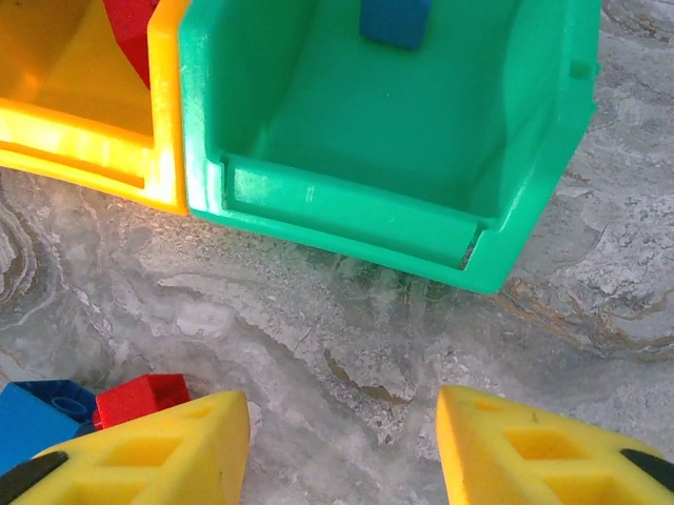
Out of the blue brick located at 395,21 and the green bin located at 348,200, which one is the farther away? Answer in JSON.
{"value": "blue brick"}
